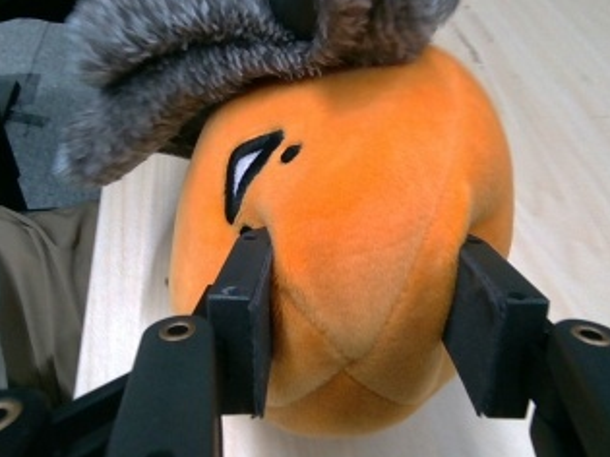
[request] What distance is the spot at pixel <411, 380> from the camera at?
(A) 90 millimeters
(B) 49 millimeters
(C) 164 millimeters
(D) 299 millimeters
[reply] A
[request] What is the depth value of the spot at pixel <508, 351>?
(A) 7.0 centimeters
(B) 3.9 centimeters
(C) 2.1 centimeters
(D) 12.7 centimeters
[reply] A
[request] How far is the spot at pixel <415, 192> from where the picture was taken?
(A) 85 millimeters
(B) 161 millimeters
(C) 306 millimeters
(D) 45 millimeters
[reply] A
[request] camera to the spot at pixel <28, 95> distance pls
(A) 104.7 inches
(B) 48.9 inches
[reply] B
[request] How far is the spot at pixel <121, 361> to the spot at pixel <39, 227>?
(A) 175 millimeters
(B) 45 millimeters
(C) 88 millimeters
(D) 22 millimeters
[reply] A
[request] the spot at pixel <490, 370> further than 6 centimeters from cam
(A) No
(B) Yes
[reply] B
